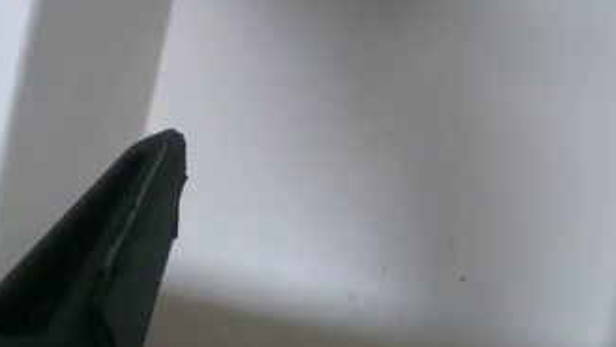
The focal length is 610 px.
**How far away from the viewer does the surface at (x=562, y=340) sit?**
About 35.9 cm.

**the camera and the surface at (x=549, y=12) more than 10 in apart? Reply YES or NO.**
YES

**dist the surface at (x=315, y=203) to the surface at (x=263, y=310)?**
Around 7.2 cm, point to point.

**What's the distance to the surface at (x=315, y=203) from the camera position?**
That's 36.8 cm.

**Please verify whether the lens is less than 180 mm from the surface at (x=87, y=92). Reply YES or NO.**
NO

